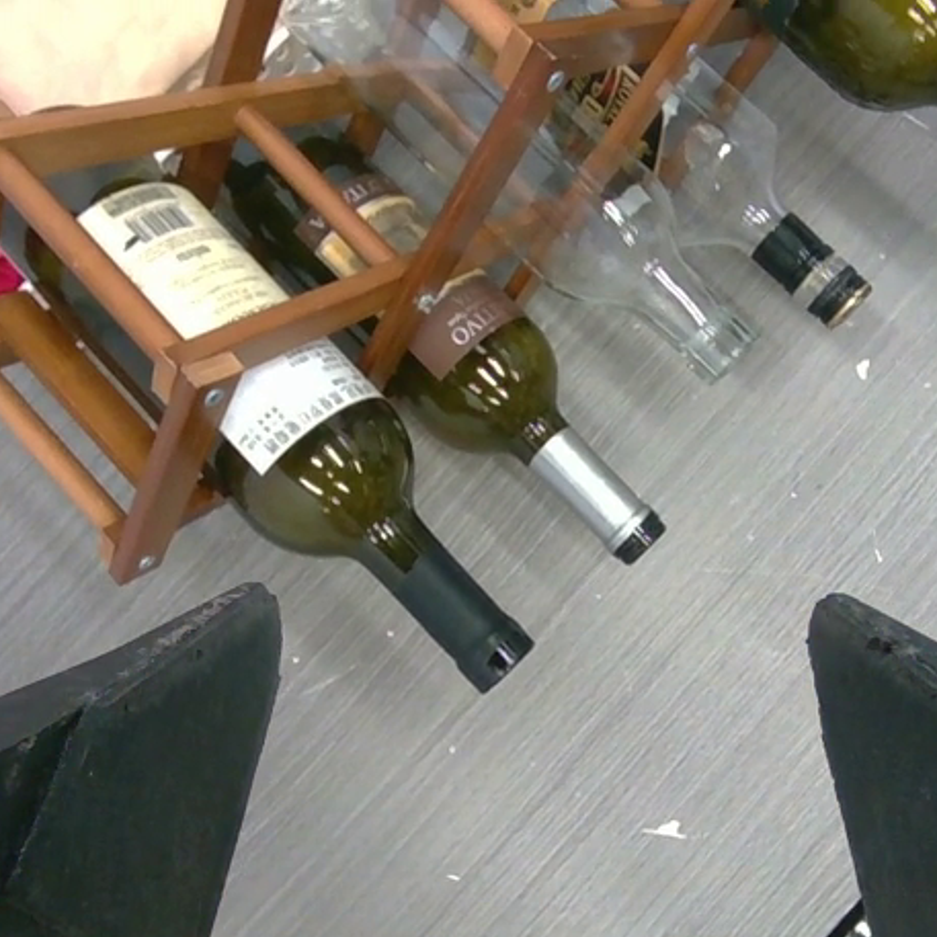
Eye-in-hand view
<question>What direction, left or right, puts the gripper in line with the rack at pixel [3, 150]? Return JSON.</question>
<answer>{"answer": "left"}</answer>
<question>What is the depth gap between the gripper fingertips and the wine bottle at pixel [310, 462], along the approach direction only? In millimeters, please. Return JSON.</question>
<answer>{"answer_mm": 142}</answer>
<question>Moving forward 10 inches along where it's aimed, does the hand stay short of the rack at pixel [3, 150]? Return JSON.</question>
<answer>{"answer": false}</answer>
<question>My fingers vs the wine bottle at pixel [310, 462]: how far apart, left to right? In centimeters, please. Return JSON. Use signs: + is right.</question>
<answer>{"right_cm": -9}</answer>
